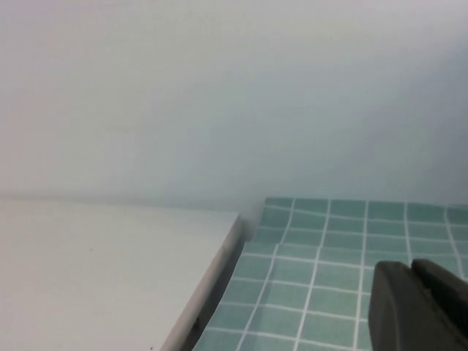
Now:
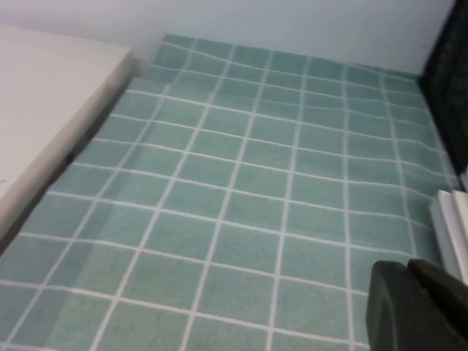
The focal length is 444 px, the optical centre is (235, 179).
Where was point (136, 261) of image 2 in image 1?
out of view
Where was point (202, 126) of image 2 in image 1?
[314, 283]
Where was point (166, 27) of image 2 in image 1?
[268, 191]
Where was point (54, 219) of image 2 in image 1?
out of view
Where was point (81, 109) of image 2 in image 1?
[205, 275]
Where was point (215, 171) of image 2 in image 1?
[336, 330]
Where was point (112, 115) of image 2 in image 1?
[232, 278]
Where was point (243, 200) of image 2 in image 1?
out of view
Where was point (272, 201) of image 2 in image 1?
out of view
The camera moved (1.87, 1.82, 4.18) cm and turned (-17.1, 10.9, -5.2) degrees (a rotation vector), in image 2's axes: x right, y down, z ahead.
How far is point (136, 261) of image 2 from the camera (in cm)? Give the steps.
Match in image 1: out of view, so can't triangulate
Estimated depth ~ 27.3 cm
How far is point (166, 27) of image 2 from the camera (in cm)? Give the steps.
Match in image 1: (268, 191)
Lens distortion: small
With the camera's turn undone = (268, 191) rotated by (17.1, -10.9, 5.2) degrees = (187, 54)
Shift in y = 54 - 27 = 27 px
Pixels from centre = 54 - 179 = -125 px
Depth = (focal length * move down - pixels from centre * move ahead) / shift = (444 * 1.82 - (-125) * 4.18) / 27 = (808.08 - (-522.5)) / 27 = 1330.58 / 27 = 49.3 cm
